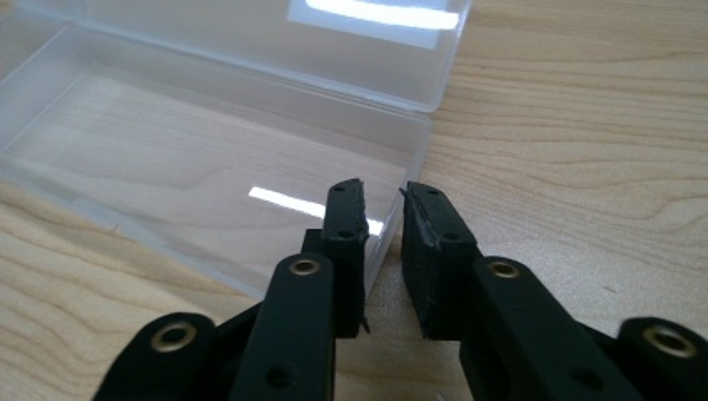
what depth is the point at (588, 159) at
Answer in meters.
0.124 meters.
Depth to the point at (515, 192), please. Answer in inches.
4.8 inches.
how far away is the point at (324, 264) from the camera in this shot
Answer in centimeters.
7.1 centimeters.
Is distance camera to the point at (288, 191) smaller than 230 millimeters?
Yes.
